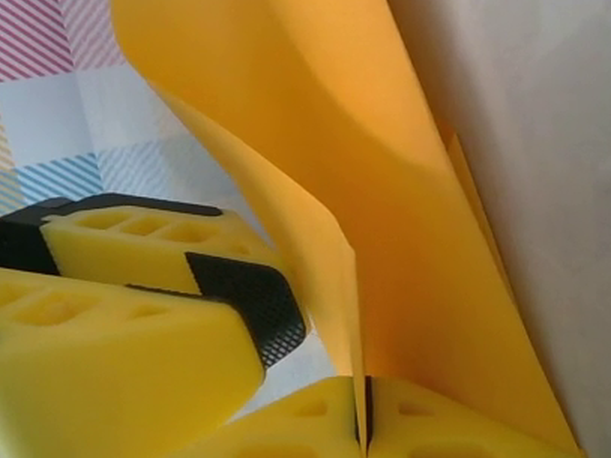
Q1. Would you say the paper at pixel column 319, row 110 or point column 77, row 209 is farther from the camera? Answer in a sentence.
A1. Point column 77, row 209 is the farther one.

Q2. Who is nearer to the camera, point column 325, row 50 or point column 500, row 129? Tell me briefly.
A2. Going with point column 500, row 129.

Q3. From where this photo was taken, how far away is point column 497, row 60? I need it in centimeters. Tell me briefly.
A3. Looks like 6.0 cm.

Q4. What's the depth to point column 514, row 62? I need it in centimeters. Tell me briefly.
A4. Looks like 5.8 cm.

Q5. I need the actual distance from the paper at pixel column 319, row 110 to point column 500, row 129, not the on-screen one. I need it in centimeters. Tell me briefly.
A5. 3.7 cm

